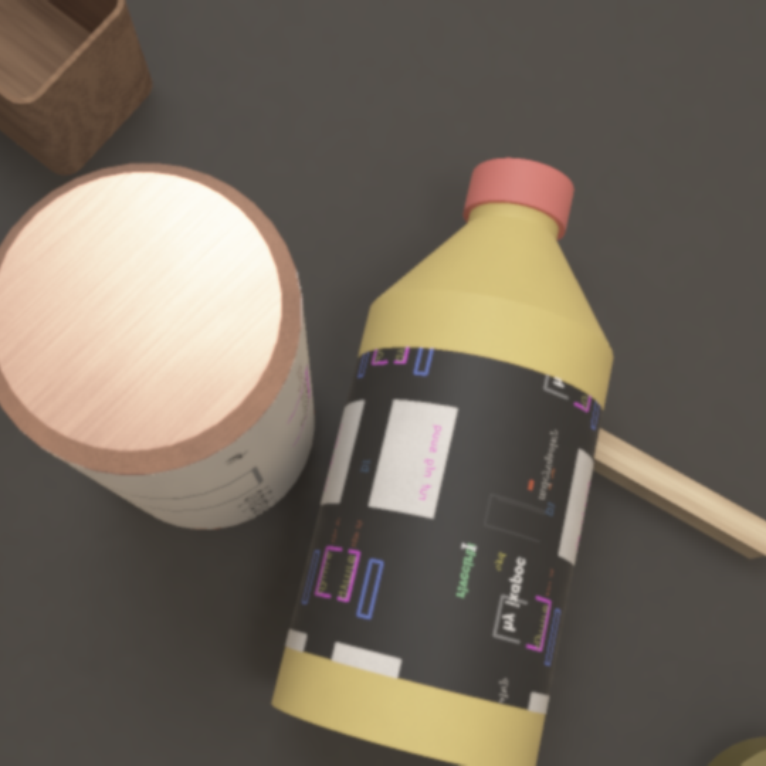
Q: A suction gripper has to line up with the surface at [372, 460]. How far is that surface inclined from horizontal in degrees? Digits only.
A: 43
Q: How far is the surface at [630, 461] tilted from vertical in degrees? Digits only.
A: 90
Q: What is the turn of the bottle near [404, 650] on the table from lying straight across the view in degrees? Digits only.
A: 77
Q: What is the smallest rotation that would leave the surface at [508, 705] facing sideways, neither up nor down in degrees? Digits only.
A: 52
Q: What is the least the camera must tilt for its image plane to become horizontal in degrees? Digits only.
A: 14
